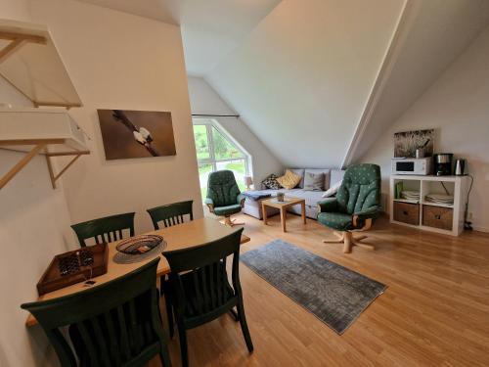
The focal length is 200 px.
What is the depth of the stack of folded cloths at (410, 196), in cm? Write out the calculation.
Edge pixels: (401, 195), (419, 196)
Actual size ≈ 27.9 cm
Apparent size = √((419 - 401)² + (196 - 195)²) = 18 px
Depth = focal length · actual size / apparent size = 200 · 27.9 / 18 = 310.0 cm
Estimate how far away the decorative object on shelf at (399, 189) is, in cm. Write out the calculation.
Edge pixels: (399, 181), (398, 198)
Actual size ≈ 28.3 cm
Apparent size = √((399 - 398)² + (198 - 181)²) = 17 px
Depth = focal length · actual size / apparent size = 200 · 28.3 / 17 = 332.9 cm
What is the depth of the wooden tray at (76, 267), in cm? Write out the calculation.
Edge pixels: (36, 284), (107, 258)
Actual size ≈ 42.3 cm
Apparent size = √((107 - 36)² + (284 - 258)²) = 76 px
Depth = focal length · actual size / apparent size = 200 · 42.3 / 76 = 111.3 cm
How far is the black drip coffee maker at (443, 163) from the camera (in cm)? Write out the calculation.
Edge pixels: (443, 152), (443, 175)
Actual size ≈ 31.1 cm
Apparent size = 175 - 152 = 23 px
Depth = focal length · actual size / apparent size = 200 · 31.1 / 23 = 270.4 cm
